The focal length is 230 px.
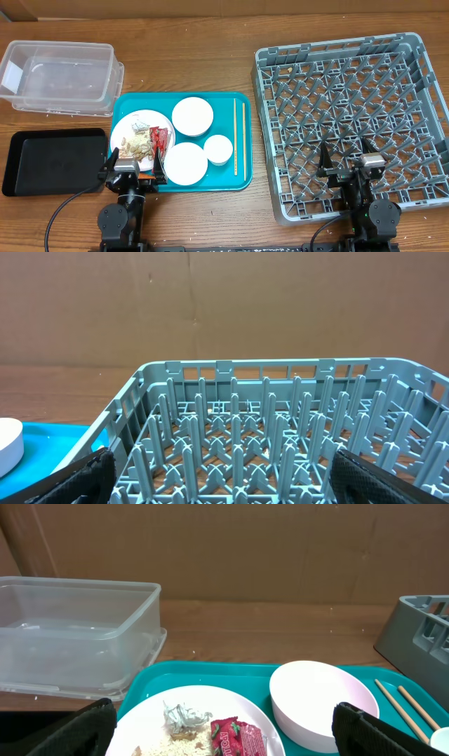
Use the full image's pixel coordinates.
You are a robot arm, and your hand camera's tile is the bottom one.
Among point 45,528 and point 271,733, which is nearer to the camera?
point 271,733

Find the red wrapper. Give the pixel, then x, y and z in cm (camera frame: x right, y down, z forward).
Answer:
(239, 737), at (1.3, 10.5, 22.3)

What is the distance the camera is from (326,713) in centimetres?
29.1

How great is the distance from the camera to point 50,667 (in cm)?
29.9

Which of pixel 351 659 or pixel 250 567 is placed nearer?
pixel 351 659

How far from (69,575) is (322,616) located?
0.65 meters

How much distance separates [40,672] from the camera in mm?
307

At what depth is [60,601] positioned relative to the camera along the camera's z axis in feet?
1.47

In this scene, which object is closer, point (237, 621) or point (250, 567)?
point (237, 621)

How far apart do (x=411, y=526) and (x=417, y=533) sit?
26 millimetres

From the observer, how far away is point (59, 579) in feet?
1.40

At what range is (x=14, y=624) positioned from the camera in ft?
1.48

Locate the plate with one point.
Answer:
(203, 707)

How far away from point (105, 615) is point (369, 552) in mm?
625

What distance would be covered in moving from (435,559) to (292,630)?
16.88 inches

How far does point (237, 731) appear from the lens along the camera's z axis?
230mm

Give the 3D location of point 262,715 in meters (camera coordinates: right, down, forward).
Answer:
(0.044, 0.100, 0.266)

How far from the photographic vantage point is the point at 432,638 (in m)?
0.33

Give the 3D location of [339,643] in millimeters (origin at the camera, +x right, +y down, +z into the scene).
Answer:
(227, 25, 449)
